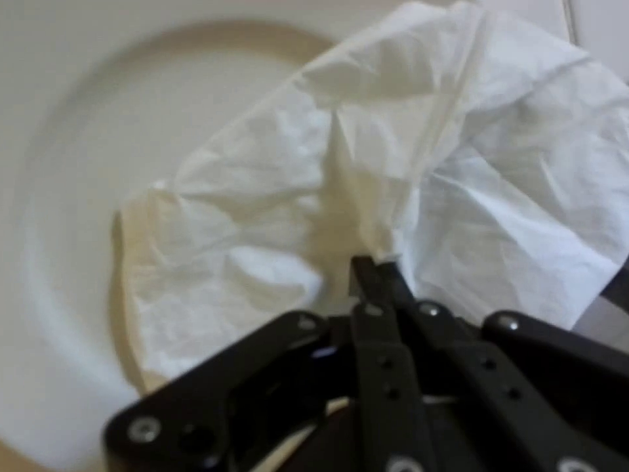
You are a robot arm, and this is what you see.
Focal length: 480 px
the spot at pixel 75,274 → the tissue at 246,189 length	68 mm
the spot at pixel 534,54 range from camera	161 mm
the spot at pixel 135,255 camera depth	162 mm
the spot at pixel 133,177 to the spot at pixel 252,227 dist	43 mm
depth reading for the spot at pixel 488,150	169 mm
depth of the spot at pixel 252,227	167 mm
